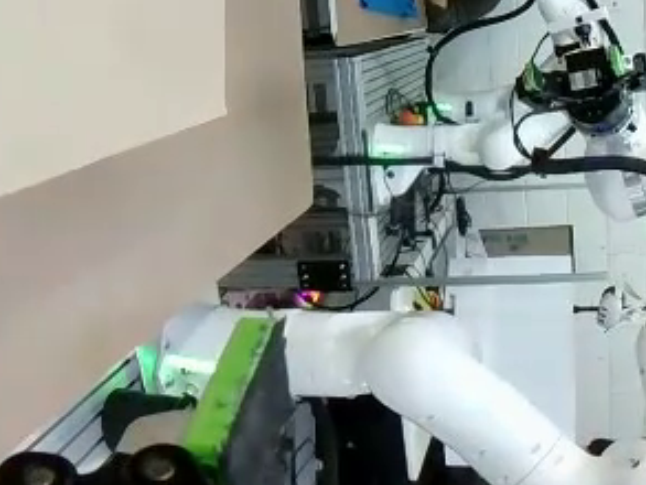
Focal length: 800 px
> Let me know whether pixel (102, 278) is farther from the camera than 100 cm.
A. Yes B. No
B
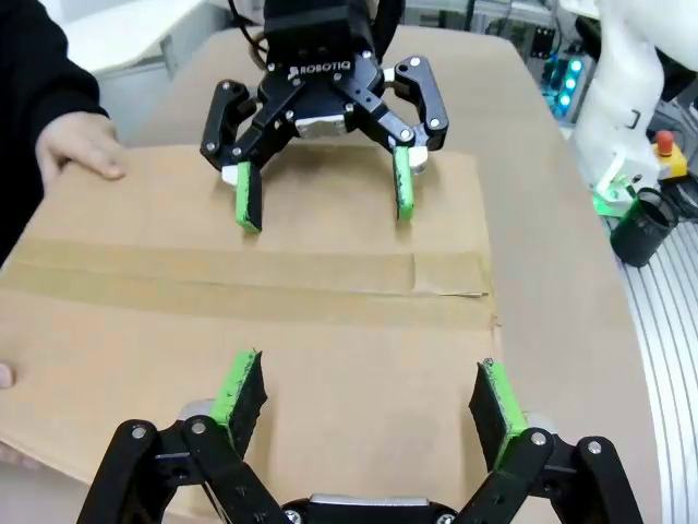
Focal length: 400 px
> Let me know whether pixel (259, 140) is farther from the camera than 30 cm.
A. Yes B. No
B
